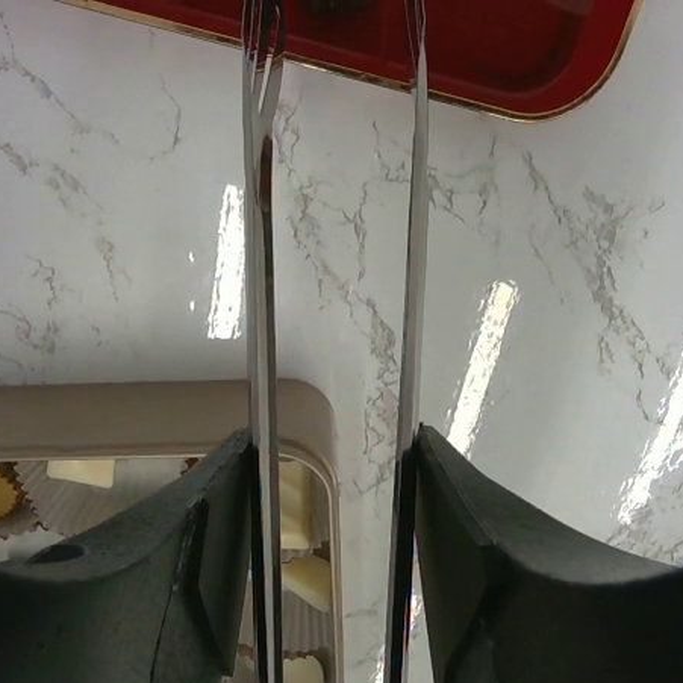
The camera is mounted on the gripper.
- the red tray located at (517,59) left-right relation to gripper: right
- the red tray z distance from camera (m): 0.209
